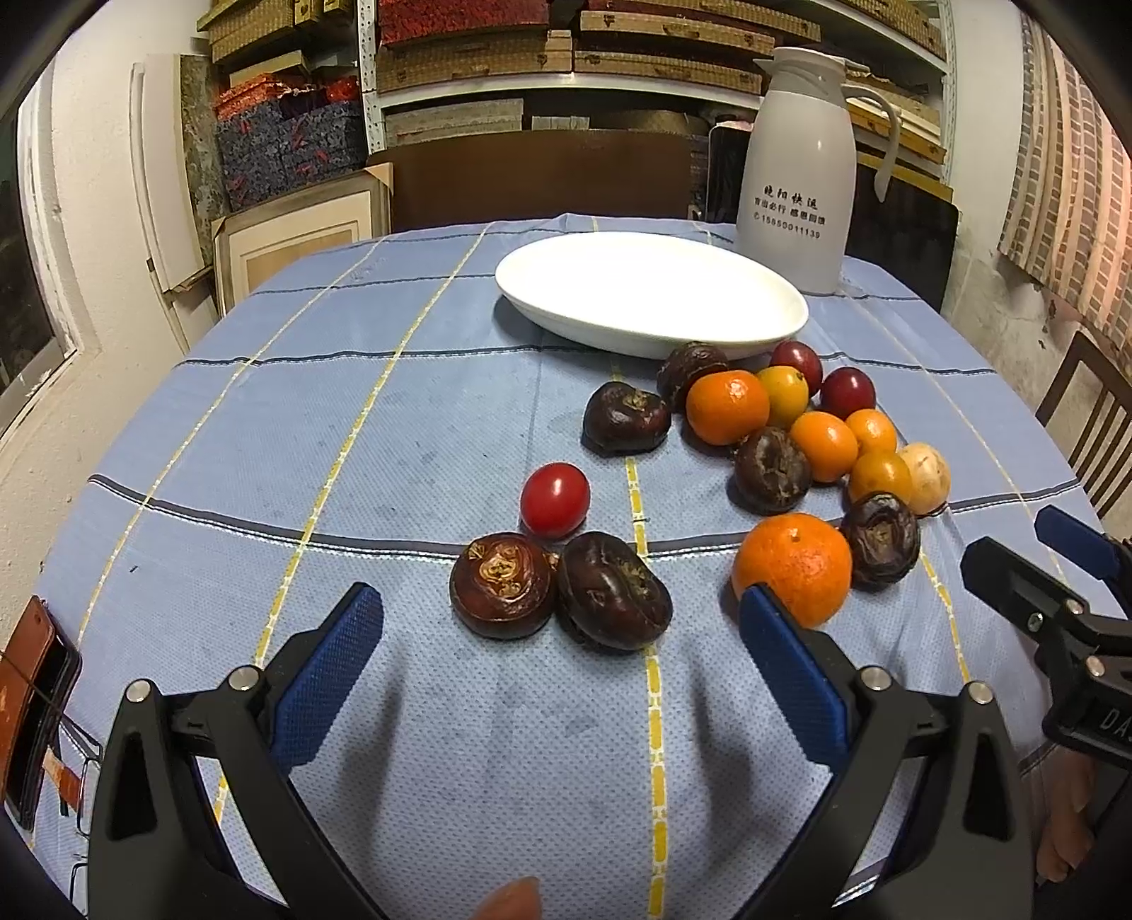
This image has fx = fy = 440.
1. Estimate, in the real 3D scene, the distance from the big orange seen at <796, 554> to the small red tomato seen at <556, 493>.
~9.4 cm.
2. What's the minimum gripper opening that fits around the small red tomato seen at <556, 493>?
~2.8 cm.
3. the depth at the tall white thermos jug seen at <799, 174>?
~32.8 cm.
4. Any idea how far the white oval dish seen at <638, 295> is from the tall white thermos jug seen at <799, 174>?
~24.0 cm.
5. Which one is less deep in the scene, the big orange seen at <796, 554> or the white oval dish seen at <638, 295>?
The big orange.
